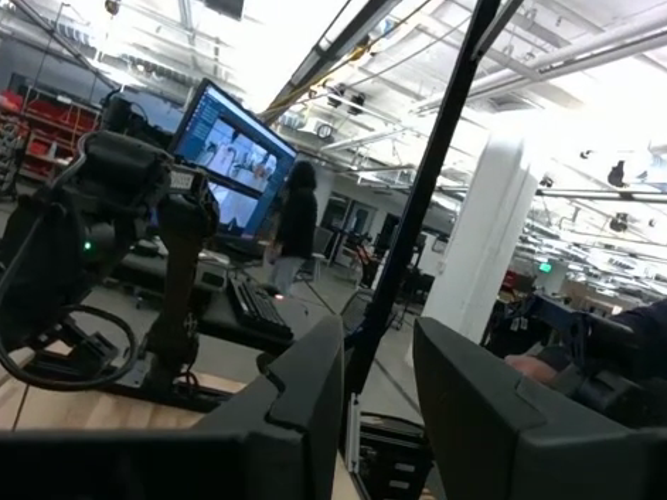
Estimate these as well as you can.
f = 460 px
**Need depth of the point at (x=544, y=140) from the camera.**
Roughly 3.46m

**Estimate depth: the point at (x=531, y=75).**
Roughly 2.84m

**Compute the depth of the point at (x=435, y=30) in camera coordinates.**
Roughly 3.19m

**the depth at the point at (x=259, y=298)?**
Roughly 1.28m

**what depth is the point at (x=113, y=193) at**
Roughly 0.42m

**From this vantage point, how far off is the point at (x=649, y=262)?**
Roughly 4.25m

